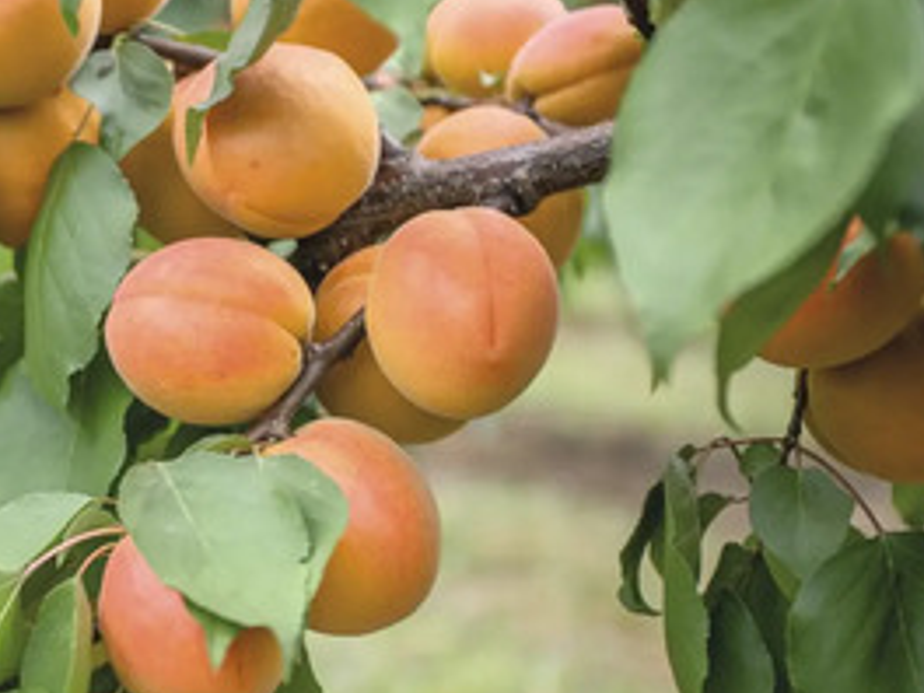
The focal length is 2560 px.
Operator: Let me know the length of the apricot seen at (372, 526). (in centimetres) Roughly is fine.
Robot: 5 centimetres.
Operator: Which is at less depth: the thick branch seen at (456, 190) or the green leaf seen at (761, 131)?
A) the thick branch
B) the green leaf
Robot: B)
